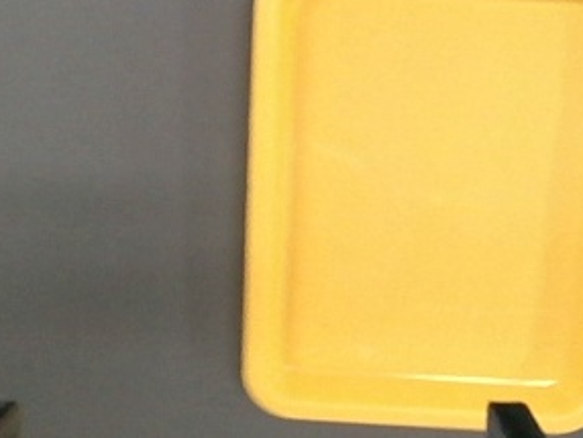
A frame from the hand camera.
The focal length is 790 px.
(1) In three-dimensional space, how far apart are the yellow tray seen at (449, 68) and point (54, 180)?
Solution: roughly 296 mm
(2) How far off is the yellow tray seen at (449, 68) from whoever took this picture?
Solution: roughly 536 mm
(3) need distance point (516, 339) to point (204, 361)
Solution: roughly 236 mm
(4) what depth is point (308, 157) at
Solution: roughly 560 mm
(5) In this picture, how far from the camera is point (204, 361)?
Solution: roughly 616 mm
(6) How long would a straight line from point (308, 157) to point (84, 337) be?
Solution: roughly 224 mm
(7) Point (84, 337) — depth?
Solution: roughly 616 mm
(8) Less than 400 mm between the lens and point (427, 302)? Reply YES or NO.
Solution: NO
